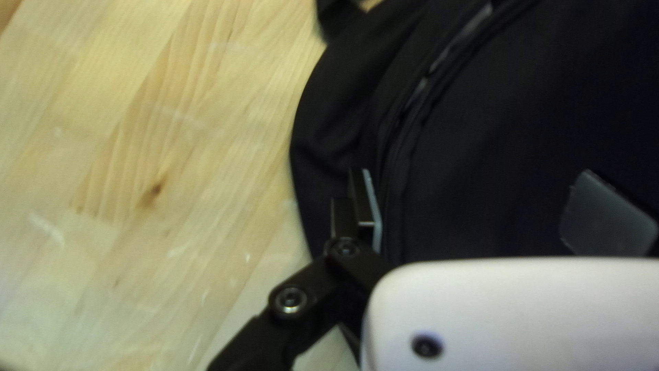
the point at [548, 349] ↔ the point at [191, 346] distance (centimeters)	23.3
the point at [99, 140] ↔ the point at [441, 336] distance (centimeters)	19.1
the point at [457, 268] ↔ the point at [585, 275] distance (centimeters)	2.6
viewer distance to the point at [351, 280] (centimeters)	9.6
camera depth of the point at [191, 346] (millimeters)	240
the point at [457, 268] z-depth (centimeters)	7.9
